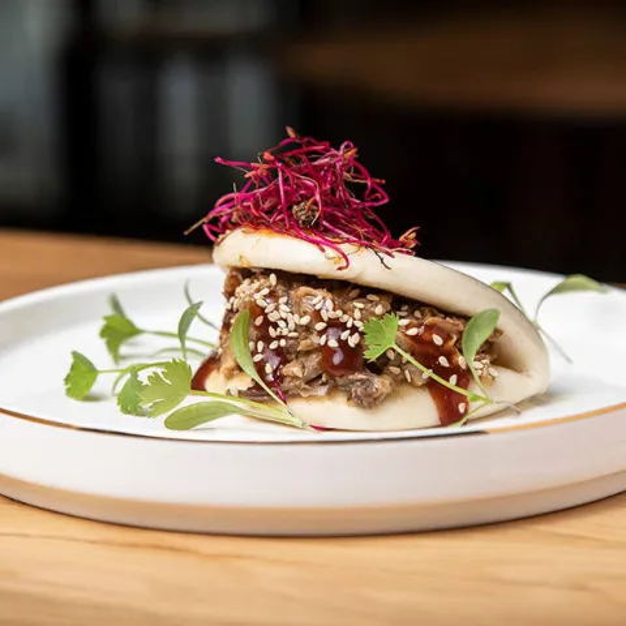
Input: What is the longest measurement of the bao bun?
Output: Approximately 104 mm.
Input: How long would a straight line from the food garnish at (308, 198) to the shredded meat at (333, 337) be?
Output: Approximately 56 mm.
Input: The shredded meat and the sandwich: which is the larger item?
Output: The sandwich.
Input: Estimate the distance from the camera to the shredded meat.
Output: Approximately 512 mm.
